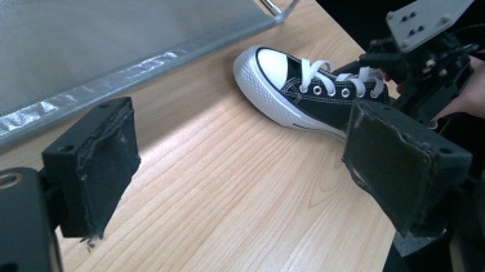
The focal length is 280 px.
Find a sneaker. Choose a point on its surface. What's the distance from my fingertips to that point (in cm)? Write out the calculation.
Where the fingertips would meet: pixel (236, 106), depth ~ 10.8 cm
Sneaker: pixel (301, 96), depth ~ 30.1 cm
Ahead = object depth - fingertip depth = 30.1 - 10.8 = 19.3 cm
Right of the fingertips ~ 7.7 cm
Down from the fingertips ~ -2.0 cm
Distance = sqrt(ahead**2 + right**2 + down**2) = sqrt(19.3**2 + 7.7**2 + (-2.0)**2) = 20.9 cm
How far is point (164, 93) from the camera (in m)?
0.280
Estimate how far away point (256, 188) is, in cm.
27.3
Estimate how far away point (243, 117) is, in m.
0.310
